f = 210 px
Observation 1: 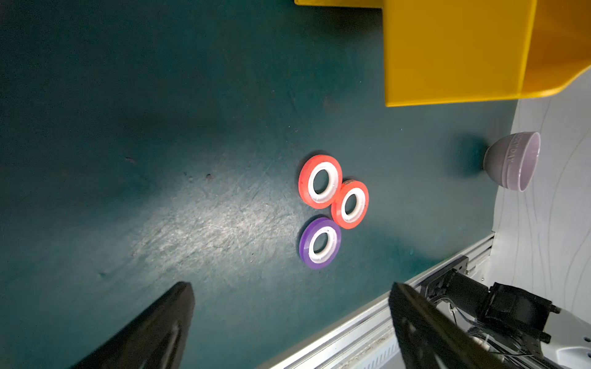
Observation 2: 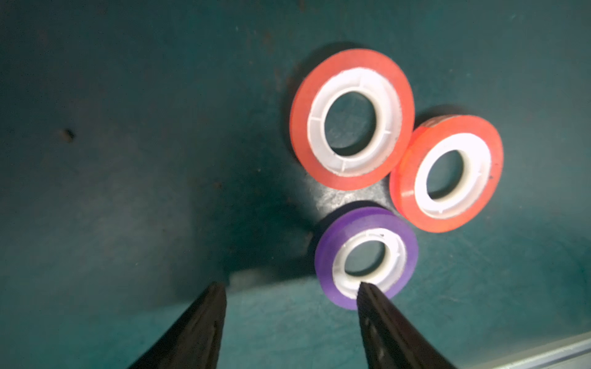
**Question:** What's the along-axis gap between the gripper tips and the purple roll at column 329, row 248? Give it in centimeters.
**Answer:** 1.0 centimeters

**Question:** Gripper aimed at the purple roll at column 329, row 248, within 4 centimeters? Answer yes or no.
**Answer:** yes

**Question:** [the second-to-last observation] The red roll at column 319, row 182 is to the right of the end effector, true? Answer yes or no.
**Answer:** yes

